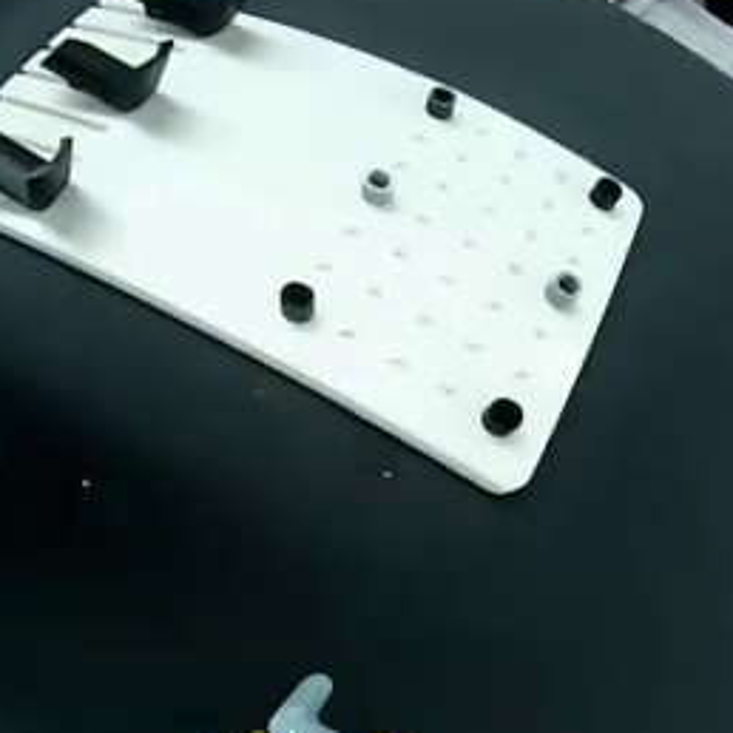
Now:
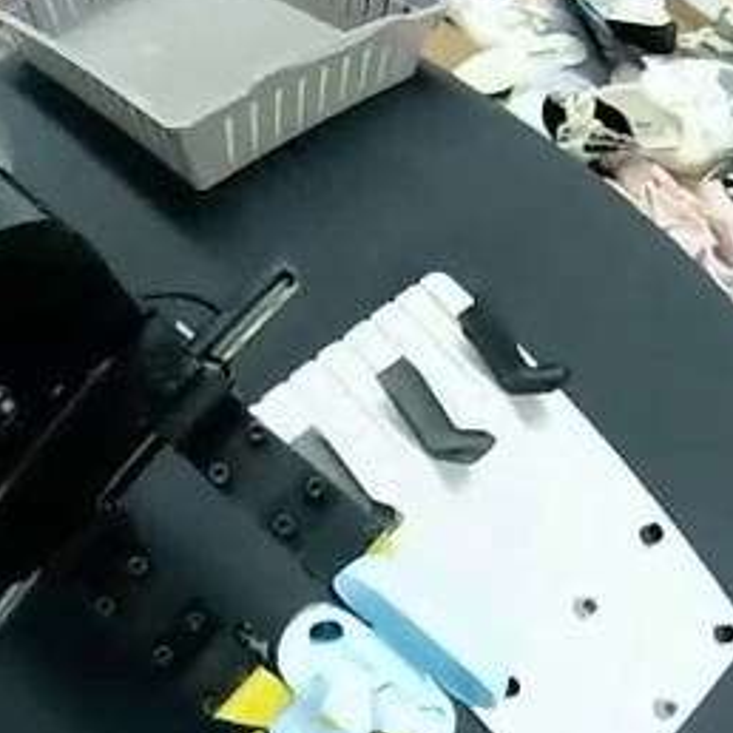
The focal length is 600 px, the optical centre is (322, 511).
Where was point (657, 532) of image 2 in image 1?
[448, 99]
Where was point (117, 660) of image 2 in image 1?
out of view
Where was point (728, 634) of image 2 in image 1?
[611, 196]
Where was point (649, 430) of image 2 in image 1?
[404, 35]
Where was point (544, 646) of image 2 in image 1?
[336, 247]
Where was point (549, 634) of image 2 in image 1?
[339, 232]
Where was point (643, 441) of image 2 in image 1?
[400, 44]
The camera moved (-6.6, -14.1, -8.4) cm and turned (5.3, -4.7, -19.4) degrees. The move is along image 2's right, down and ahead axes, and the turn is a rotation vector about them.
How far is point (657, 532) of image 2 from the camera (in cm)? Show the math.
Match in image 1: (448, 99)
Lens distortion: too large to triangulate
Depth ~ 30.1 cm
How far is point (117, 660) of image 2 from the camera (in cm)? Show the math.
Match in image 1: out of view, so can't triangulate
Depth ~ 30.4 cm
